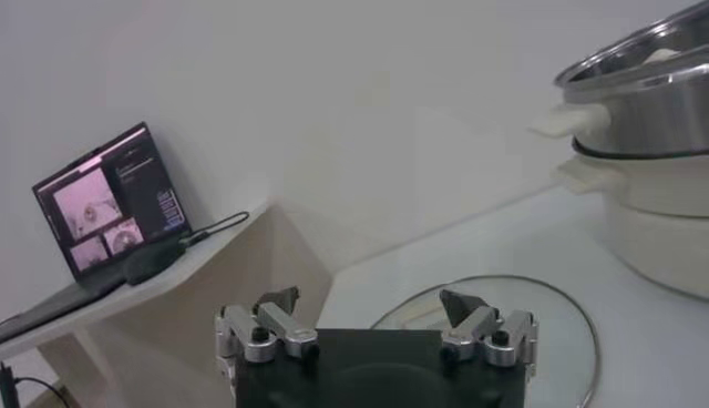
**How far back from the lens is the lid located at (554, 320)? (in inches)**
15.1 inches

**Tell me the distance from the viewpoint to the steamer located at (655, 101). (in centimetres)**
26.0 centimetres

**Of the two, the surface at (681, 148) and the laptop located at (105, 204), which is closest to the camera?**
the surface at (681, 148)

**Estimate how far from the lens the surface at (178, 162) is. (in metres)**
0.780 metres

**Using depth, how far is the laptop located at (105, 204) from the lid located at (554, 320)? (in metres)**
0.876 metres

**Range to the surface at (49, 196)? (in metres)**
0.824 metres

